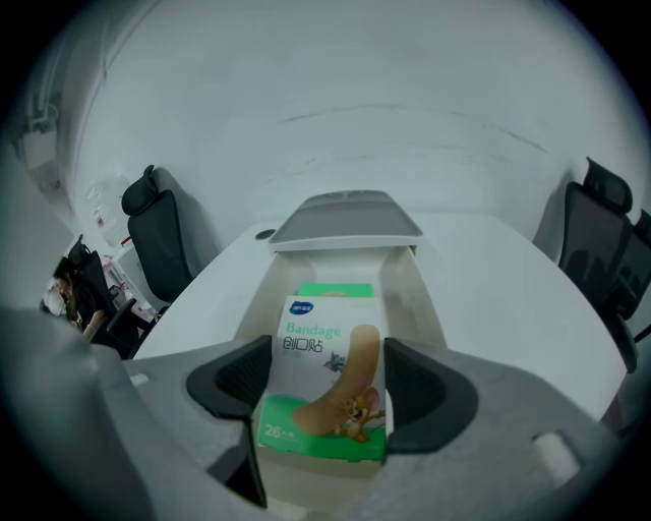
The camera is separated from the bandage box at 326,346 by 0.087 m.
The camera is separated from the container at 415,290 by 0.146 m.
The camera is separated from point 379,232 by 0.185 m.
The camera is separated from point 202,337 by 0.187 m.
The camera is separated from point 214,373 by 0.041 m.
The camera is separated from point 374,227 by 0.198 m.
